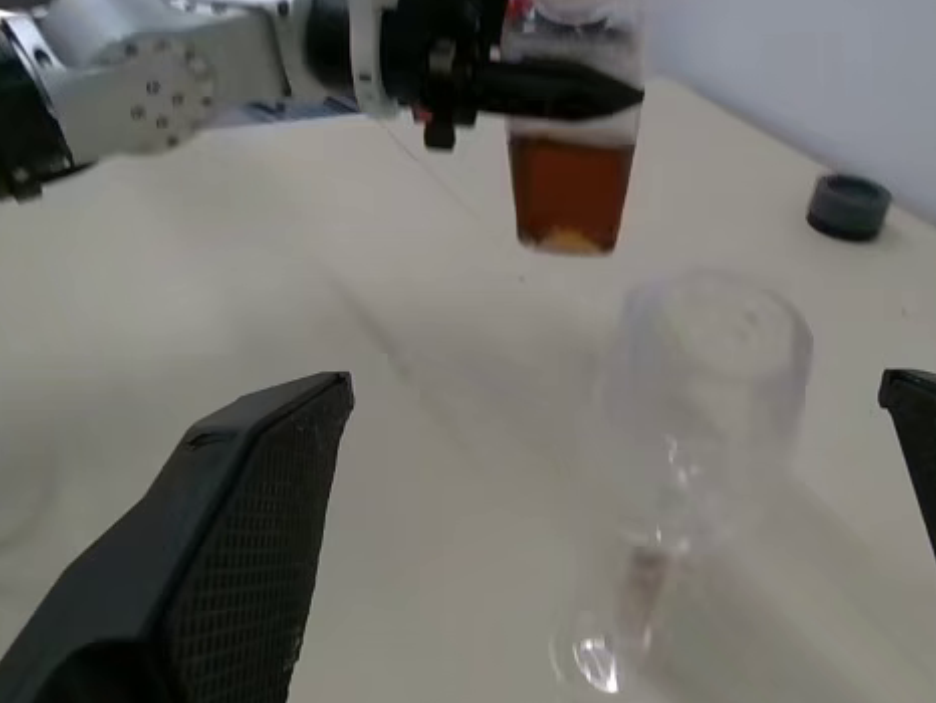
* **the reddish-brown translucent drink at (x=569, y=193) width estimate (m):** 0.05
